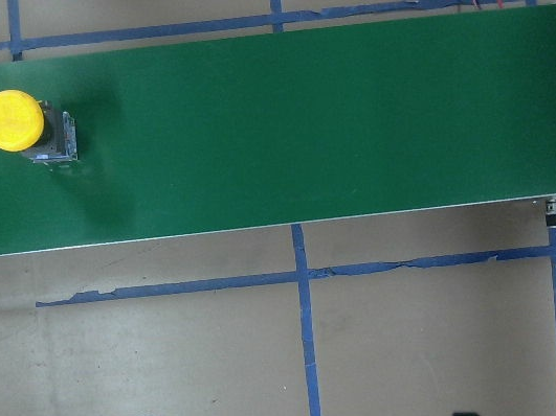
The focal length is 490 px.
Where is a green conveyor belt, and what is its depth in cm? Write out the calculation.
Location: (465, 109)
Edges: (251, 37), (271, 224)
Size in the image = √((271 − 251)² + (224 − 37)²) = 188 px
Real size ≈ 14.8 cm
Distance from the camera = focal length × real size ÷ size in the image = 490 × 14.8 ÷ 188 = 38.6 cm
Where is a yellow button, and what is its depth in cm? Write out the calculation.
Location: (14, 124)
Edges: (12, 90), (12, 151)
Size in the image = 151 − 90 = 61 px
Real size ≈ 3.9 cm
Distance from the camera = focal length × real size ÷ size in the image = 490 × 3.9 ÷ 61 = 31.3 cm
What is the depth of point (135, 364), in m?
0.456
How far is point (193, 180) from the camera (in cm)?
38.3
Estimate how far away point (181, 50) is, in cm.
38.3
